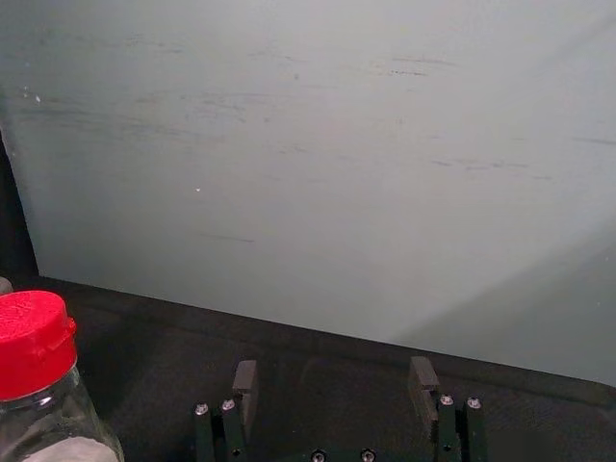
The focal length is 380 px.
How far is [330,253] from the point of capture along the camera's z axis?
0.696 m

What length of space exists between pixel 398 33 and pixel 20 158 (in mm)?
761

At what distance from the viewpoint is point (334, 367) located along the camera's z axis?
1.154 ft

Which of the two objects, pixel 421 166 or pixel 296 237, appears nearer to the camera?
pixel 421 166

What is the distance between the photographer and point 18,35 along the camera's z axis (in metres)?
0.668

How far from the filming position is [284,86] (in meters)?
0.604

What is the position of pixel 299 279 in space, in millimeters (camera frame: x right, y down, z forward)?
(-14, 92, 730)

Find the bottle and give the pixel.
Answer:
[38,366]

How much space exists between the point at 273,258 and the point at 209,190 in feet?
0.574

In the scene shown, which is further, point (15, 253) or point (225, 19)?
point (15, 253)

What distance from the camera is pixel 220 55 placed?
0.607 m

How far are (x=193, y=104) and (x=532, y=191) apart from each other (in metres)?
0.569

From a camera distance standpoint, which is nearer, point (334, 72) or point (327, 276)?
point (334, 72)

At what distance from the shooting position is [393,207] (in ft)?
2.100

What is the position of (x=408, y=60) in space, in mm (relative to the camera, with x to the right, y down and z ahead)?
(149, -252, 553)

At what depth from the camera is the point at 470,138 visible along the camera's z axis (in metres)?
0.575

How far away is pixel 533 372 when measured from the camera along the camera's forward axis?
35.7 centimetres

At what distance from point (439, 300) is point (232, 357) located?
1.484 feet
